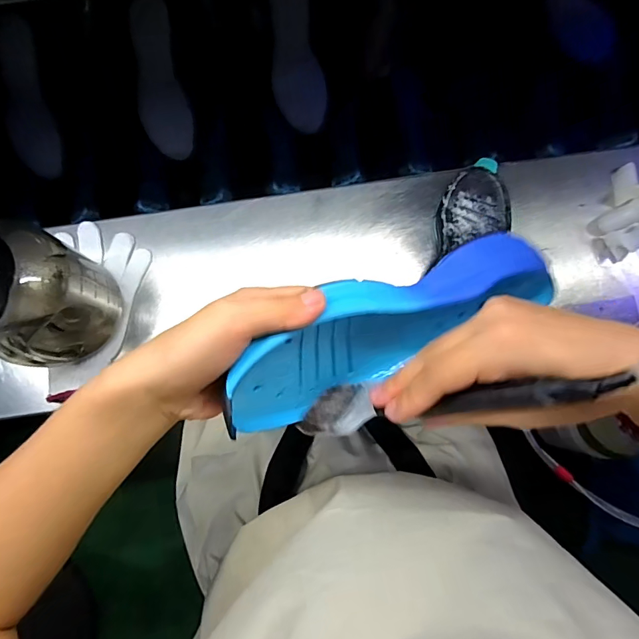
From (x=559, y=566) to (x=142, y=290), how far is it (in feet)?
1.594

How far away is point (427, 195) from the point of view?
1.813 ft

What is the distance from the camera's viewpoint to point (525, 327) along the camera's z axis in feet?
0.691

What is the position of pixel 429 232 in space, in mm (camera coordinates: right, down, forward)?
(133, -107, 533)

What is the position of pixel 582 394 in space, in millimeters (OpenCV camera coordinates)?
(113, 32, 195)

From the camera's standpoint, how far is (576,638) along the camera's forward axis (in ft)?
0.687

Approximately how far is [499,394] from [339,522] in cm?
13.4

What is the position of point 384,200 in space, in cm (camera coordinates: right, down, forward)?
(8.3, -15.4, 56.0)

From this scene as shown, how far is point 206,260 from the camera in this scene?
54.7 centimetres

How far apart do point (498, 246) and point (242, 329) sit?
18.5 centimetres

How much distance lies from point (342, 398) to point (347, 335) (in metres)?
0.044

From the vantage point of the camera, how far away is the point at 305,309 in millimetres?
222

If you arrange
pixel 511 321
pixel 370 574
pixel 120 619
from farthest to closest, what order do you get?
pixel 120 619
pixel 370 574
pixel 511 321

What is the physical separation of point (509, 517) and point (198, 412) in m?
0.219

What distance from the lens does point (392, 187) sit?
0.568 meters

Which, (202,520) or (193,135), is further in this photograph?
(193,135)

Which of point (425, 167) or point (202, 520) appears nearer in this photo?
point (202, 520)

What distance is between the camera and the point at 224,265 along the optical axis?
54.5 cm

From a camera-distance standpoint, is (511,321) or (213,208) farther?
(213,208)

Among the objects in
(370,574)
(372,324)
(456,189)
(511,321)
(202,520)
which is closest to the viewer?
(511,321)

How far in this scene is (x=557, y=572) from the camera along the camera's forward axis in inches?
10.12

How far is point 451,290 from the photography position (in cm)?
27.7

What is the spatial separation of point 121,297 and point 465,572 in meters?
0.458
